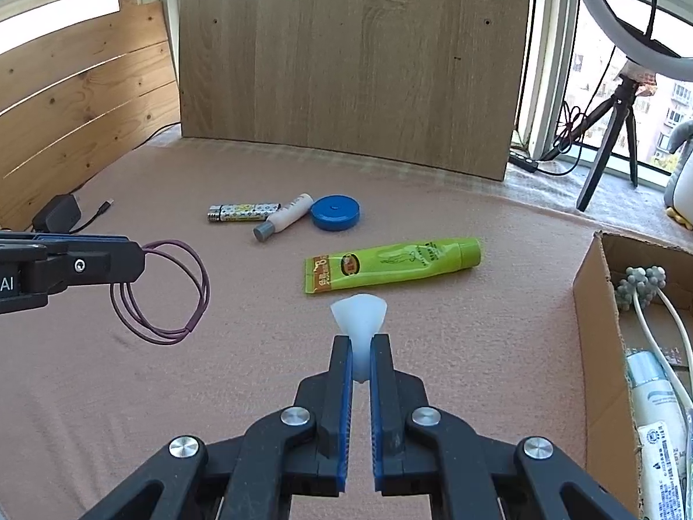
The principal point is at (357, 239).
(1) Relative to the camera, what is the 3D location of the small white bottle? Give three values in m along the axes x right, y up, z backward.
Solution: (-0.078, 0.036, -0.355)
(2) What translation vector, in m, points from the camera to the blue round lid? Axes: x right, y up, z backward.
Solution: (-0.026, 0.041, -0.363)
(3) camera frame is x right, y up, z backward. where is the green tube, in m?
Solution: (0.028, -0.009, -0.307)
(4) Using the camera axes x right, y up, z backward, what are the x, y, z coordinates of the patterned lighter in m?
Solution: (-0.125, 0.043, -0.370)
